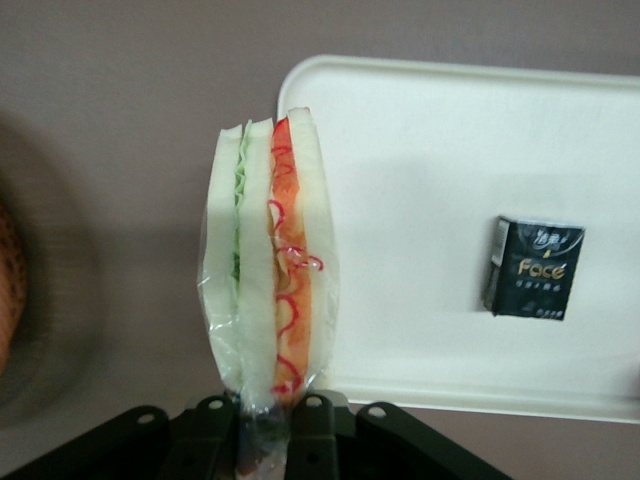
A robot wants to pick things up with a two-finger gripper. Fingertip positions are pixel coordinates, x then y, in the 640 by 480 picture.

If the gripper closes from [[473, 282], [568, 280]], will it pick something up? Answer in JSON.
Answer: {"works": true}

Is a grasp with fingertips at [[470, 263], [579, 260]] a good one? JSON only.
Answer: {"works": true}

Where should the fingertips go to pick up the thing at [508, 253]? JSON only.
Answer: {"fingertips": [[469, 263], [582, 256]]}

